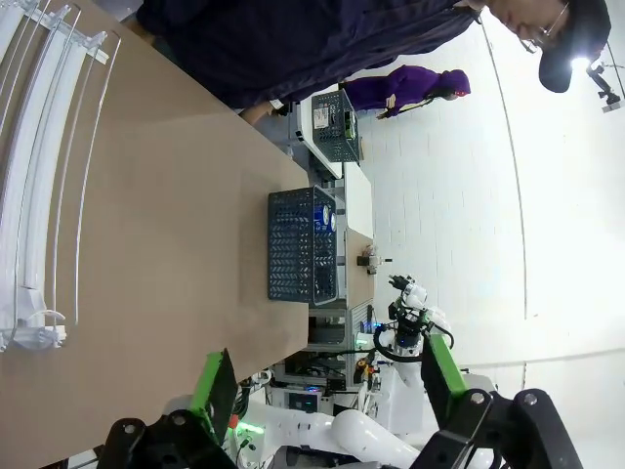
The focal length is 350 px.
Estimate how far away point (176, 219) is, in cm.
55.6
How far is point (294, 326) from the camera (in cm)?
106.7
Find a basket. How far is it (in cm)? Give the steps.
Position in the image: (303, 251)
Opposite edges: (302, 189), (302, 302)
Span in pixels = 302 − 189 = 113 px
True span ≈ 27.7 cm
Distance from the camera = focal length × true span ÷ span in pixels = 350 × 27.7 ÷ 113 = 85.8 cm
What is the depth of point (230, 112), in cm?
72.1
